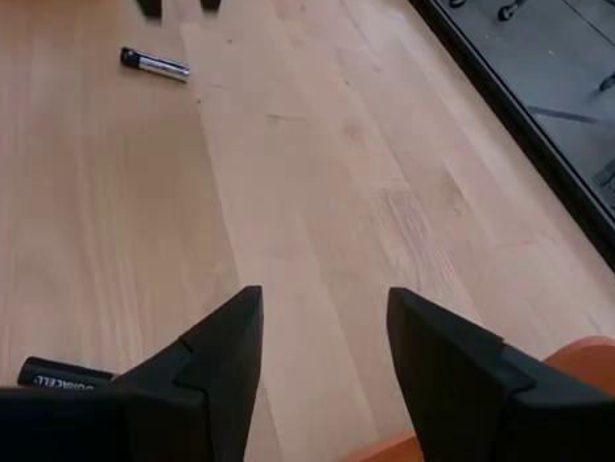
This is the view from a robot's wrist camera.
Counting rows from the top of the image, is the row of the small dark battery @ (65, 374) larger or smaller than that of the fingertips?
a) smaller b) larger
b
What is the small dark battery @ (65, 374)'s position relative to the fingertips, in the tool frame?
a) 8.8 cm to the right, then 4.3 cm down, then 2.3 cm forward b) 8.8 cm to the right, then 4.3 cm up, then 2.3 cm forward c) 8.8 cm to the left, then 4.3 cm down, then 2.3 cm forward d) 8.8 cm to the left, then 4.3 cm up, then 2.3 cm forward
c
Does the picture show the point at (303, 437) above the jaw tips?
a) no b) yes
a
